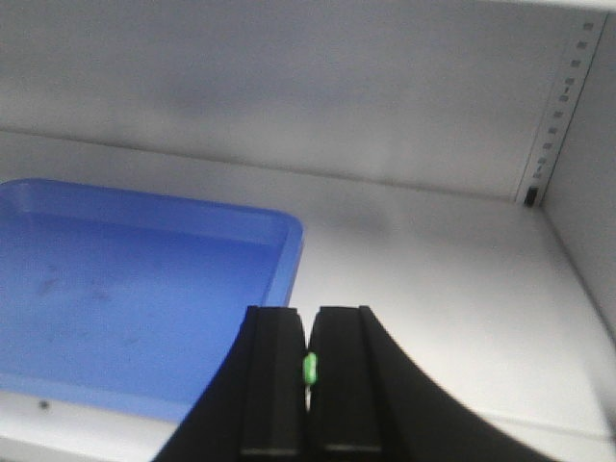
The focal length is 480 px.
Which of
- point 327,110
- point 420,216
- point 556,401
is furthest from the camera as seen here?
point 327,110

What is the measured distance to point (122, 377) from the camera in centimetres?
33.7

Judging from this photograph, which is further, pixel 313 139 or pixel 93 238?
pixel 313 139

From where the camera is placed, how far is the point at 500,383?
36.6 cm

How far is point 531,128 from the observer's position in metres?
0.599

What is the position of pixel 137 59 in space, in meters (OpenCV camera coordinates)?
(-0.226, -0.210, 0.642)

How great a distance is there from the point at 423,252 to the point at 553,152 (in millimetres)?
233

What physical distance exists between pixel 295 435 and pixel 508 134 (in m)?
0.611

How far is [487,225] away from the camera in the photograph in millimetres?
580

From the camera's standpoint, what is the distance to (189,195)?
58.6cm

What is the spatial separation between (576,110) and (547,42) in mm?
87

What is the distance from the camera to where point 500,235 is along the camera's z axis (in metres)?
0.562

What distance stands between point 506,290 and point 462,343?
10.1 centimetres

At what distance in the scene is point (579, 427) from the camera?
33.6cm

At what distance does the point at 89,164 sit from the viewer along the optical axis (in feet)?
2.112

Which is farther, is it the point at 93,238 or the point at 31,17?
the point at 31,17

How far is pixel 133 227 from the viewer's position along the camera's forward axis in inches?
19.98

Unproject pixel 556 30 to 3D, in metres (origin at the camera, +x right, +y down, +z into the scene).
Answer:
(0.284, -0.210, 0.543)

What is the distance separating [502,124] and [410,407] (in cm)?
59.3

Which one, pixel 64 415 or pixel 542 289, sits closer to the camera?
pixel 64 415

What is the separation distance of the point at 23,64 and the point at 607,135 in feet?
2.419

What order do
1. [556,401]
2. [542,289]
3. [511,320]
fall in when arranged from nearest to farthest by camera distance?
[556,401], [511,320], [542,289]

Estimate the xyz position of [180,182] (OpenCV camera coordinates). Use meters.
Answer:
(-0.163, -0.043, 0.619)
